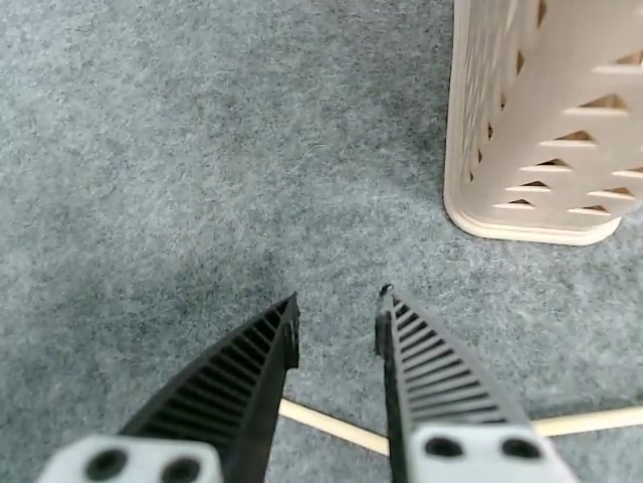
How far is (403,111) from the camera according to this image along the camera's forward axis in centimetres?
21.2

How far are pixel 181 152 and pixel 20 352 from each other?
0.113 meters

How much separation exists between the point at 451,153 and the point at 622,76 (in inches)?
4.10

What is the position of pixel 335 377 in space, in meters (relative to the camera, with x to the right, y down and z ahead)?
(0.006, 0.054, 0.180)

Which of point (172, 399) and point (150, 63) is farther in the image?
point (150, 63)

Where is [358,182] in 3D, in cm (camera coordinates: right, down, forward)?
(1.7, -2.6, 20.4)

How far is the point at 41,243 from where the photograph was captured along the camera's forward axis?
214mm

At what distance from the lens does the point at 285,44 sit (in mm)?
233

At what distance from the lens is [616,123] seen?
0.111 m

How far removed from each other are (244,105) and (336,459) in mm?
164

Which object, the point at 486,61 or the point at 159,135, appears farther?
the point at 159,135

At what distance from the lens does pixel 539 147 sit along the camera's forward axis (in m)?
0.125

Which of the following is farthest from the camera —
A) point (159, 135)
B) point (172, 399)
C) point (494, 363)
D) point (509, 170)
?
point (159, 135)

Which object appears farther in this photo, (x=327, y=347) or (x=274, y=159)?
(x=274, y=159)

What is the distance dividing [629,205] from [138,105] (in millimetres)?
219

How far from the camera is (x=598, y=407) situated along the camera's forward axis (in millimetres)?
167

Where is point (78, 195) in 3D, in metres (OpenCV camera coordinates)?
(-0.116, -0.021, 0.219)

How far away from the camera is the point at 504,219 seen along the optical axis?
0.581 feet

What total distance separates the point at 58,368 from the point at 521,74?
8.03 inches

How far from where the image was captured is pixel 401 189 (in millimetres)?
201

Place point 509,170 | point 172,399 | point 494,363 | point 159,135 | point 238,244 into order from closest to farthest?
point 172,399 → point 509,170 → point 494,363 → point 238,244 → point 159,135

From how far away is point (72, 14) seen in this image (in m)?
0.254

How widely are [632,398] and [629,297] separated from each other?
0.125 feet
